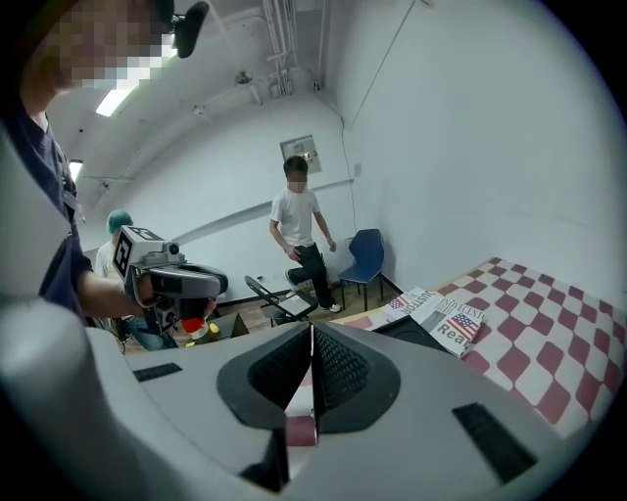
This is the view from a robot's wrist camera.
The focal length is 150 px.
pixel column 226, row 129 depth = 169 centimetres
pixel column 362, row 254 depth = 168 centimetres
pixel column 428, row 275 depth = 102 centimetres
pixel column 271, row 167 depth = 188 centimetres
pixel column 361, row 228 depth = 200 centimetres
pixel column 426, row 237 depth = 96 centimetres
